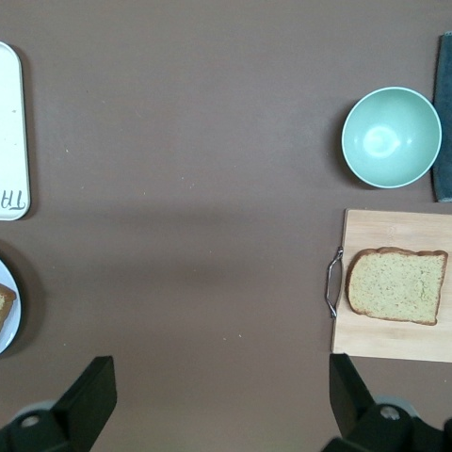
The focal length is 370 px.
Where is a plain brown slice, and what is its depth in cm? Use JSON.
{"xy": [397, 283], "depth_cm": 54.6}
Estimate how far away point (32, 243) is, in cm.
58.9
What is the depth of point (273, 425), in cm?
62.4
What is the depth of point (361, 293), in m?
0.552
